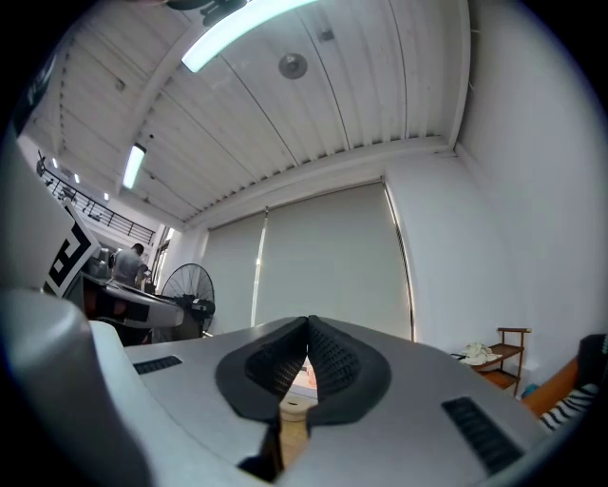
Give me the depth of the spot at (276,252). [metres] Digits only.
2.05
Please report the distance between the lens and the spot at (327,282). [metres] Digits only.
1.60
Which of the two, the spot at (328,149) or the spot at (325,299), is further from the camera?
spot at (328,149)
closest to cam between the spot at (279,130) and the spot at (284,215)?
spot at (279,130)
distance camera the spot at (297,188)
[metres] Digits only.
2.14
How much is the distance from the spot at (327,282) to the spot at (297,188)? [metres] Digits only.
1.45
